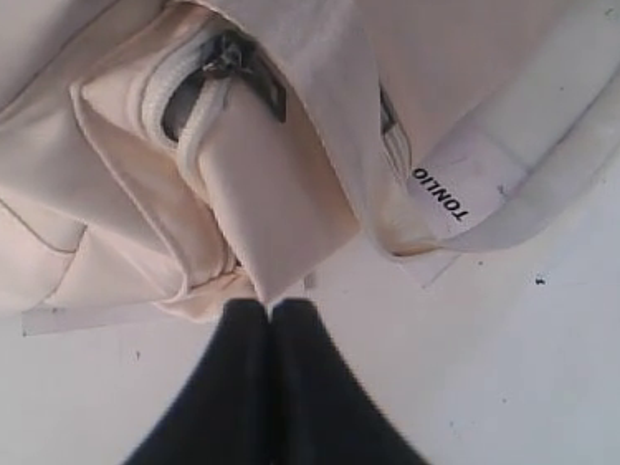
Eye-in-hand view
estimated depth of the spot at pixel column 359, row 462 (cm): 7.9
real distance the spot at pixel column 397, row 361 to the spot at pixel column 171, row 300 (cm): 10.3
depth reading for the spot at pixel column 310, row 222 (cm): 24.4
